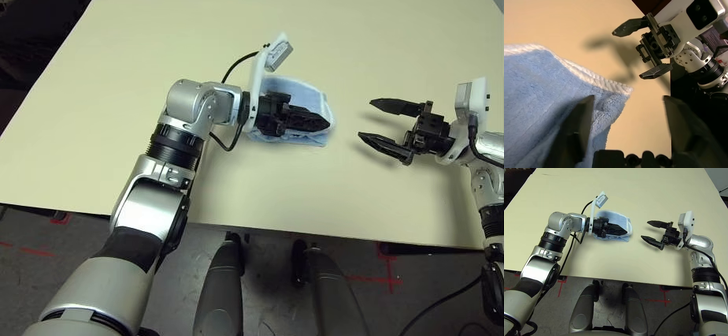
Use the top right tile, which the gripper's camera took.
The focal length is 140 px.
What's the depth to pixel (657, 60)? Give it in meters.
0.258 m
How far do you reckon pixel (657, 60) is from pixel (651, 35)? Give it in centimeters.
4.8 cm
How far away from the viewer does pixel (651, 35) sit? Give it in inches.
10.1 in
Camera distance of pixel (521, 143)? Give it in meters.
0.105 m
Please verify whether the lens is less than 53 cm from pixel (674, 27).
yep
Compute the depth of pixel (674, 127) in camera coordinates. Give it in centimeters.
10.2 cm
